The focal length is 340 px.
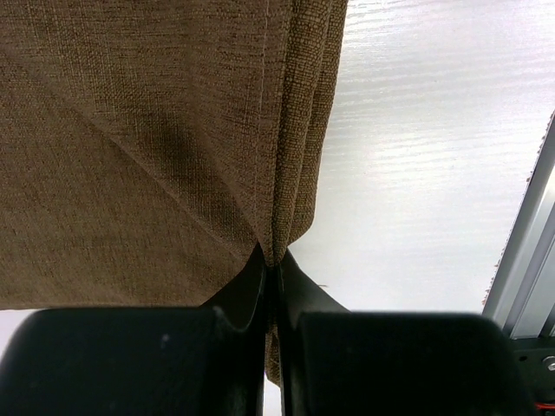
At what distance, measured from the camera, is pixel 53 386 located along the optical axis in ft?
0.096

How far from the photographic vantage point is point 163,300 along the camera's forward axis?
8.17 inches

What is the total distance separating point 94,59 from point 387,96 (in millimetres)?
127

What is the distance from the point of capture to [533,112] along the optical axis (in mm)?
166

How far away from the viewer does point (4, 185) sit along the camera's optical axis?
0.168 metres

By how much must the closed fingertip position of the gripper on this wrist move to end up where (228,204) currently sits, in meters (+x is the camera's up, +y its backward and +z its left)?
(0.021, -0.013, 0.020)

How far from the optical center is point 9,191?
170 mm

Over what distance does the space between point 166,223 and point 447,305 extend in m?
0.191

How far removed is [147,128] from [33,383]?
13.4cm

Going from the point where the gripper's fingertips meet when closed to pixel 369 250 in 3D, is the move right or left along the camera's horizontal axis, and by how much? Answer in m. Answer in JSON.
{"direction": "right", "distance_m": 0.058}

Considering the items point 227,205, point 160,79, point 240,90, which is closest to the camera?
point 240,90

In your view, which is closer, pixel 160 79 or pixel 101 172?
pixel 160 79

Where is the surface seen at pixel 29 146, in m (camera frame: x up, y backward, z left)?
(0.030, -0.158, 0.117)

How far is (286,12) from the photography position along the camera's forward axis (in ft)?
0.323

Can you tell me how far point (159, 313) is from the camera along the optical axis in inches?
1.34

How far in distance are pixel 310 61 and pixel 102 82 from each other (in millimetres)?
89

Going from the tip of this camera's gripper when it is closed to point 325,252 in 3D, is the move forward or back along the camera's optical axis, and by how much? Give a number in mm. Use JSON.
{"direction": "forward", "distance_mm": 53}

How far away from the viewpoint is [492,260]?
21.2cm

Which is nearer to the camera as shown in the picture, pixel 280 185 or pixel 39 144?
pixel 280 185

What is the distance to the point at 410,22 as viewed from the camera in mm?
143

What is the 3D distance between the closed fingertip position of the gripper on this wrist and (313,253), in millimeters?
59

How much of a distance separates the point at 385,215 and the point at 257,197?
0.318 ft

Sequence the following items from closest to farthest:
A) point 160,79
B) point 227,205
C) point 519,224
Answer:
point 160,79 < point 227,205 < point 519,224

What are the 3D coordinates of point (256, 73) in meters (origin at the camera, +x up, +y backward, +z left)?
(0.043, -0.108, 0.007)

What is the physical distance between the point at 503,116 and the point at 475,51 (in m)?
0.037

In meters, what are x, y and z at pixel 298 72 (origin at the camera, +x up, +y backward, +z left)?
(0.042, -0.105, -0.006)

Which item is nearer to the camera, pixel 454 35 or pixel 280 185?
pixel 280 185
